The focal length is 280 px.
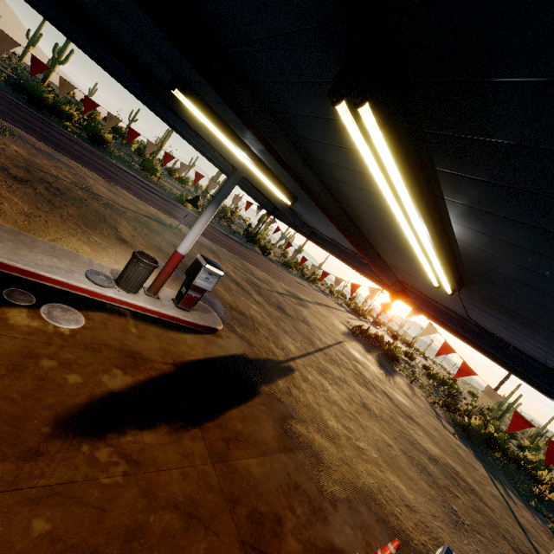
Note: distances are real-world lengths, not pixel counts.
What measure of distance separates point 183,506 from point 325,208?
4.30m

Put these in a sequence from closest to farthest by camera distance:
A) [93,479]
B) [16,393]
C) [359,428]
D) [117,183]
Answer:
[93,479], [16,393], [359,428], [117,183]

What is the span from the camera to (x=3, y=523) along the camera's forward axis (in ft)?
7.72

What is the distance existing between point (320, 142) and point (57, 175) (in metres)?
11.8

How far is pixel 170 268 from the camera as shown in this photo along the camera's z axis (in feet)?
23.4

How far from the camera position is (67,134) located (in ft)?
60.3

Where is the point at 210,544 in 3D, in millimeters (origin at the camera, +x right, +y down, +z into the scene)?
(-783, 3168, 3275)

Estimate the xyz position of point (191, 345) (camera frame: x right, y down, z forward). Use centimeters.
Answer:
(-211, 170, 684)

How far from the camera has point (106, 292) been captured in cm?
598

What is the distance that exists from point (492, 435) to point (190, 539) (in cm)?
2967

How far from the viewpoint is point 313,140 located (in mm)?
2738

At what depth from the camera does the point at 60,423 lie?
3320mm

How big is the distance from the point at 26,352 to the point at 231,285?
1012 cm

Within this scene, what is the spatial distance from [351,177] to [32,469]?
4.40 metres

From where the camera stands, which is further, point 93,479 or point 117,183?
point 117,183

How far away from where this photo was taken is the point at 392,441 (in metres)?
10.4

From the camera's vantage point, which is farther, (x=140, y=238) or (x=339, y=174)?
(x=140, y=238)

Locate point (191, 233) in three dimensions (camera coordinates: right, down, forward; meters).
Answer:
(-2.16, -1.11, 7.00)

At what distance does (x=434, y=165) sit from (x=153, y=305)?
6.64 m

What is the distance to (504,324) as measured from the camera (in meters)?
3.79

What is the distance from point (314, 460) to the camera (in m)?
6.16

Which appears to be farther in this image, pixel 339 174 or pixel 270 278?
pixel 270 278

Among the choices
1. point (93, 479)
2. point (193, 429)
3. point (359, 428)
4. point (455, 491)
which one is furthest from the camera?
point (455, 491)
